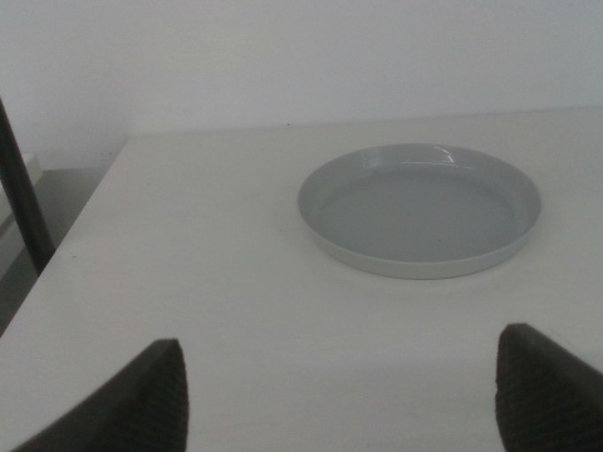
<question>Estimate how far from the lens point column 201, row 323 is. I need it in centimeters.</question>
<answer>36.8</answer>
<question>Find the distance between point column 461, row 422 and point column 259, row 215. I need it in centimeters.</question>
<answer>25.1</answer>
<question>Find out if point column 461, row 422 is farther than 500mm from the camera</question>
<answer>No</answer>
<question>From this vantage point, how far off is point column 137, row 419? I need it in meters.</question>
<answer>0.093</answer>
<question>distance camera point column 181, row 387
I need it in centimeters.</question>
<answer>11.5</answer>
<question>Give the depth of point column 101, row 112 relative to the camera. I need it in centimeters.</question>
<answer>62.8</answer>
